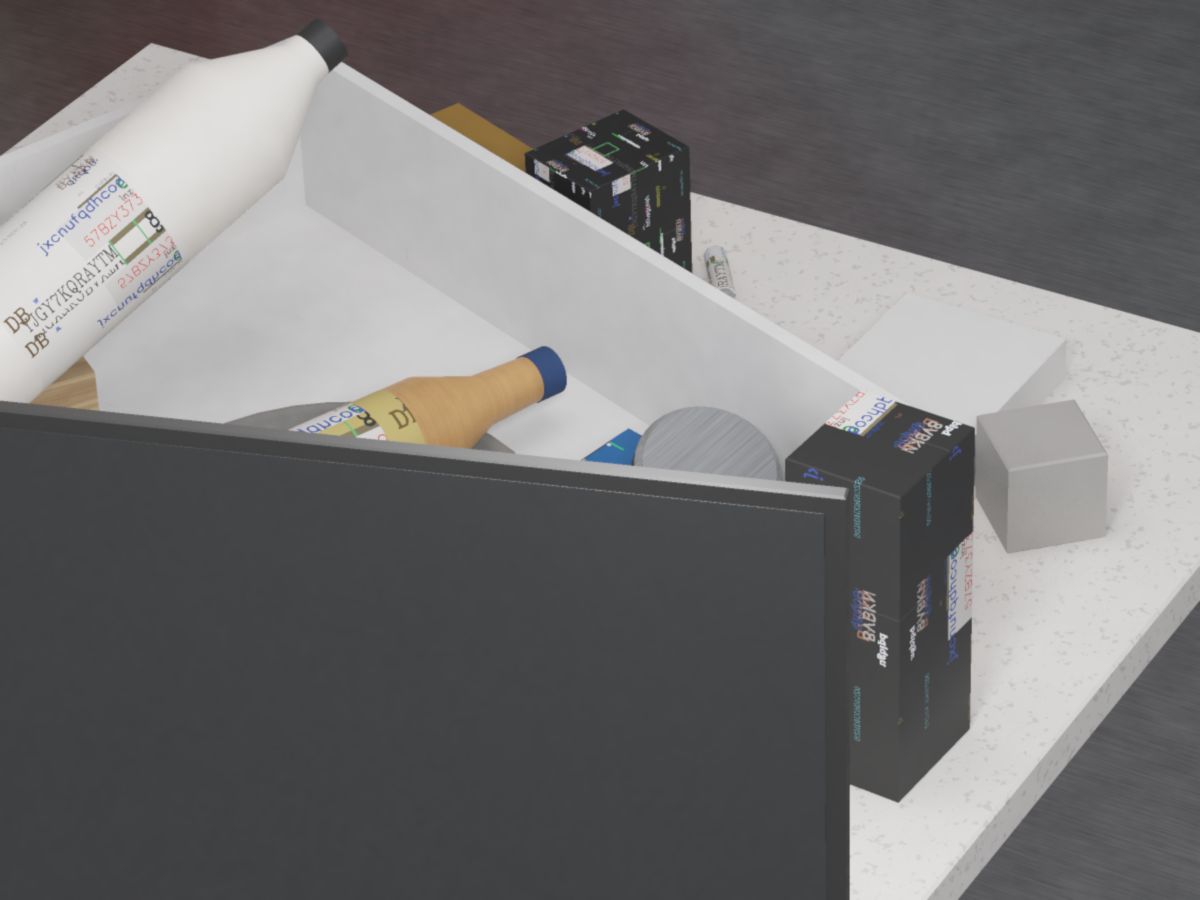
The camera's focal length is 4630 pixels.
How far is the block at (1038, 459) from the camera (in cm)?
267.9
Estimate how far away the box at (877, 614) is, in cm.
250.7
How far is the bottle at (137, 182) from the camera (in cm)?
270.3
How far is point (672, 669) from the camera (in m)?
1.960
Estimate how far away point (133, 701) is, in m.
2.038
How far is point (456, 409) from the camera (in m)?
2.678
